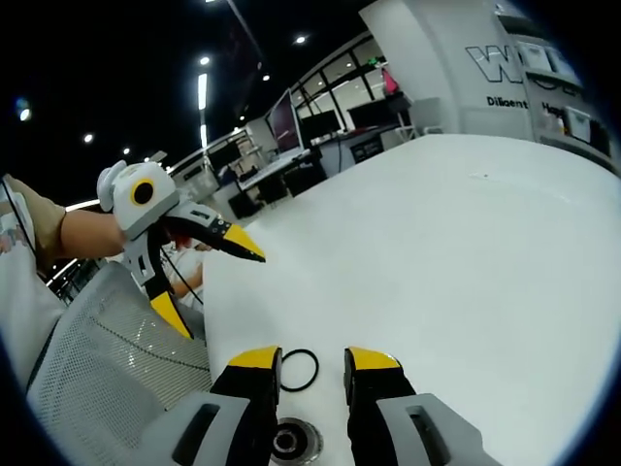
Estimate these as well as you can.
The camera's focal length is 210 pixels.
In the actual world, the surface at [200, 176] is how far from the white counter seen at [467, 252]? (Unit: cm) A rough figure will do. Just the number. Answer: 445
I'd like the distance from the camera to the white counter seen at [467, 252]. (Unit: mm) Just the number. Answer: 192
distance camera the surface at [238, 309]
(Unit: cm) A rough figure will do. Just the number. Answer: 27
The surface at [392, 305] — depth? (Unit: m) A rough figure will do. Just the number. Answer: 0.19
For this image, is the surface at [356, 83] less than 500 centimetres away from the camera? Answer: yes
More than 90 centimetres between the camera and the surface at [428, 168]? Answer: no
